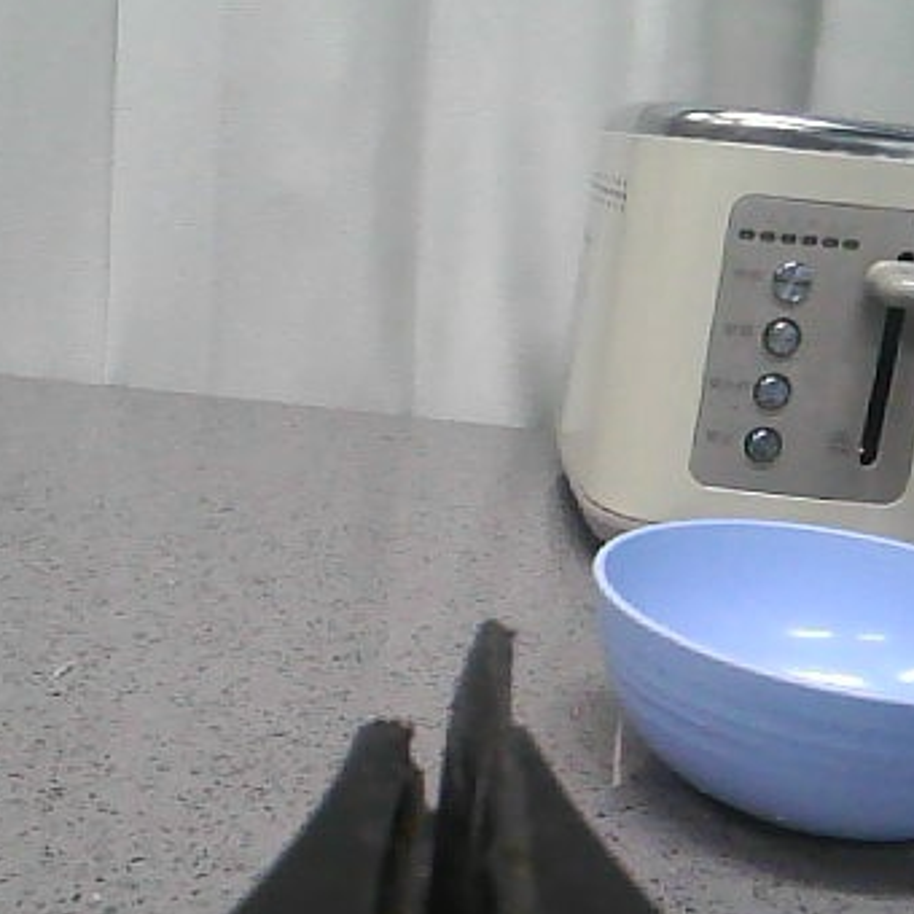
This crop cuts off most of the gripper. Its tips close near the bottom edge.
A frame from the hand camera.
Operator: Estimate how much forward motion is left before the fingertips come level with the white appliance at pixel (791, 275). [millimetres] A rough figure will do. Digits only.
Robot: 384
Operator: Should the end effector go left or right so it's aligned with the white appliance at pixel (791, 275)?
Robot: right
